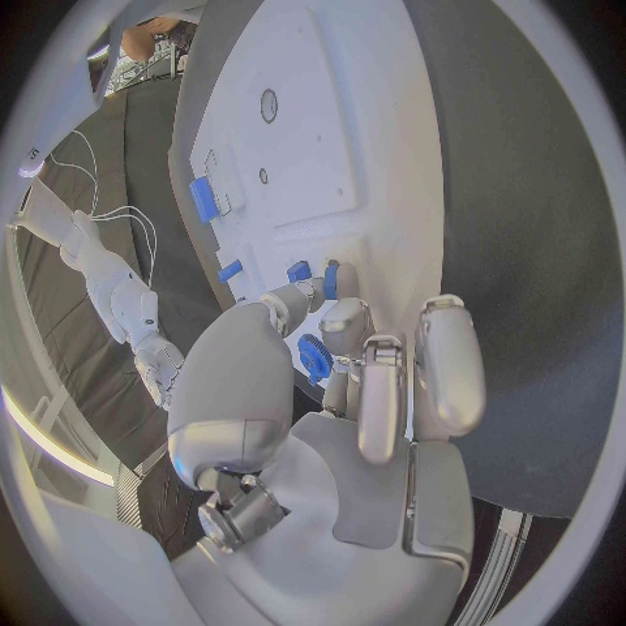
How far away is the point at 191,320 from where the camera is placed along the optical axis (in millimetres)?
1034

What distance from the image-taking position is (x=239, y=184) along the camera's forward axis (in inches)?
6.96

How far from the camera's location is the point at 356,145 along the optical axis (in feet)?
0.27

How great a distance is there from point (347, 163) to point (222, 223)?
0.26 metres

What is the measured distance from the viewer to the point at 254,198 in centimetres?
17.2

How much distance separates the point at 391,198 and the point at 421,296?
0.05 meters

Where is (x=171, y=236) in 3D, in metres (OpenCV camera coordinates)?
(-0.828, -0.361, 0.778)

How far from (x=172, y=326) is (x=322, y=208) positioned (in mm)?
1288

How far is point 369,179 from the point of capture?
0.09 meters

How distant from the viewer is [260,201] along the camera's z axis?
0.517ft

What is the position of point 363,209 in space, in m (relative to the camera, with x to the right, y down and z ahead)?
(0.030, -0.054, 0.103)

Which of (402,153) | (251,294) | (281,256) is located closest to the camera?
(402,153)

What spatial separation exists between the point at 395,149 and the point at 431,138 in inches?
0.77

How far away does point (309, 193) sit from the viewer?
115 millimetres

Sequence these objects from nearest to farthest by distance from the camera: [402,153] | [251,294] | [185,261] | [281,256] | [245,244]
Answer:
[402,153], [281,256], [245,244], [251,294], [185,261]

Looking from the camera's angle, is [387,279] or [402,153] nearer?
[402,153]

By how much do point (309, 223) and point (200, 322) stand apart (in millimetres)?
1251

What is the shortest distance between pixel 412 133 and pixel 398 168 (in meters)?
0.02

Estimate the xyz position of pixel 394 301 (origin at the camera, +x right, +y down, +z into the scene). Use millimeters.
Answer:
(58, -8, 121)

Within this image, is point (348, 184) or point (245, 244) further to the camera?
point (245, 244)

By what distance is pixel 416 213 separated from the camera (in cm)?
8.3

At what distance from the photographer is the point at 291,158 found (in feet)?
0.36

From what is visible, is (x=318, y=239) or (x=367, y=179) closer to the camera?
(x=367, y=179)
